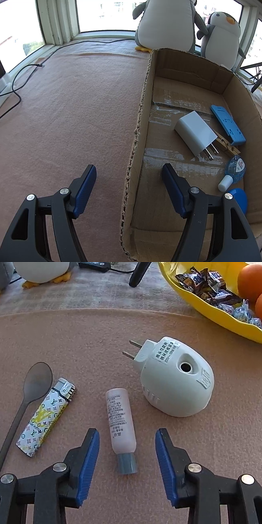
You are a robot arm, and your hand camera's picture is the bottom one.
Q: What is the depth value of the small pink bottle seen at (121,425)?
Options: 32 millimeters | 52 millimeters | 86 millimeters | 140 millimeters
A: 140 millimeters
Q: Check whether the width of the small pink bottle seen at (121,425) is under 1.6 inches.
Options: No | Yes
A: Yes
